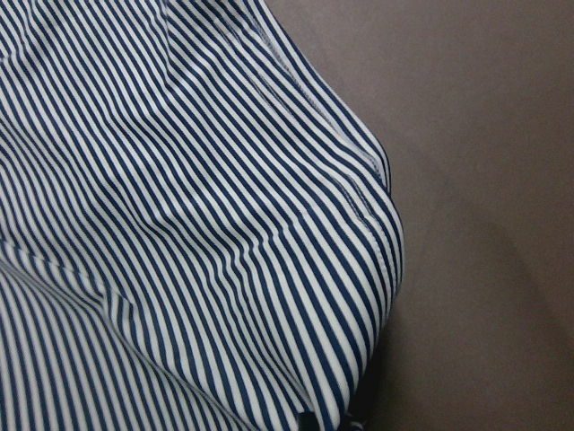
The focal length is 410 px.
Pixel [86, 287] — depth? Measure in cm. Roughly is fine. 28 centimeters
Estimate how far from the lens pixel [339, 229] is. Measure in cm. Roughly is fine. 21 centimeters
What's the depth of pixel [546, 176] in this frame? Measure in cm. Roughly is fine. 24 centimeters
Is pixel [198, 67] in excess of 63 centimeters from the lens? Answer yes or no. no
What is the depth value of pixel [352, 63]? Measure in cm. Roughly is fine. 27 centimeters
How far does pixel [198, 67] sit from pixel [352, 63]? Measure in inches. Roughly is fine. 4 inches
